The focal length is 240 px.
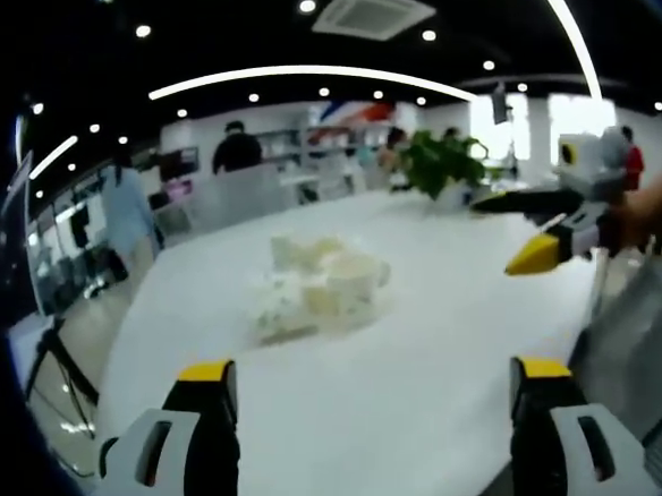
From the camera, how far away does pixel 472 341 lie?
0.811ft

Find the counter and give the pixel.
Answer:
[433, 355]

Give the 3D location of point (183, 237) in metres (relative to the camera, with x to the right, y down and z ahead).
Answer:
(-1.159, -0.095, 1.625)

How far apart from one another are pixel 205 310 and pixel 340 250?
294 millimetres

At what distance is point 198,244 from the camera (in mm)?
923

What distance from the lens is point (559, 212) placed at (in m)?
0.177

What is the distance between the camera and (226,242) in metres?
0.851

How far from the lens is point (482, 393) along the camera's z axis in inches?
6.93

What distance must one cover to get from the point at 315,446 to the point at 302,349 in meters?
0.142

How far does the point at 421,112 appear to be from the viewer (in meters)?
5.957

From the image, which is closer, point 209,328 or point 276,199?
point 209,328

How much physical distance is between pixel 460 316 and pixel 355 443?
22.7 centimetres

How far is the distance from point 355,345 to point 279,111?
18.169 ft

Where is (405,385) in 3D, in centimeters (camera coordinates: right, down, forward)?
(7.4, 14.5, 21.6)

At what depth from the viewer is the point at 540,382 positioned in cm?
5.3

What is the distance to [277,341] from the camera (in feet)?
1.047

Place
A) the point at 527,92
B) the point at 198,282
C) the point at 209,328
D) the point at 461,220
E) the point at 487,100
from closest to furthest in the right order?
the point at 209,328
the point at 198,282
the point at 461,220
the point at 527,92
the point at 487,100

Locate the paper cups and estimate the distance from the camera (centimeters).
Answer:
(317,289), 34.3 centimeters
